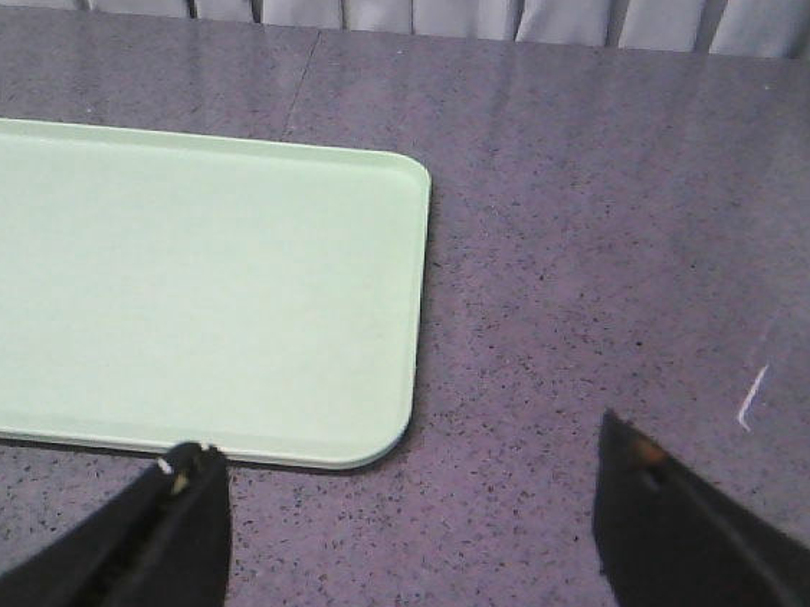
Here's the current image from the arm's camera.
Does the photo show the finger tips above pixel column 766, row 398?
No.

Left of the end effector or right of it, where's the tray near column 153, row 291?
Hmm, left.

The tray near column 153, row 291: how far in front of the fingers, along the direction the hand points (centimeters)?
Looks like 27.7 centimeters.

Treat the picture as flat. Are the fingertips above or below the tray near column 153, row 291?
In the picture, the fingertips are below the tray near column 153, row 291.

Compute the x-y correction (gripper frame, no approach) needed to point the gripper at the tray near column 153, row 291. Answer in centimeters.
Move 14.0 centimeters to the left and 6.9 centimeters down.

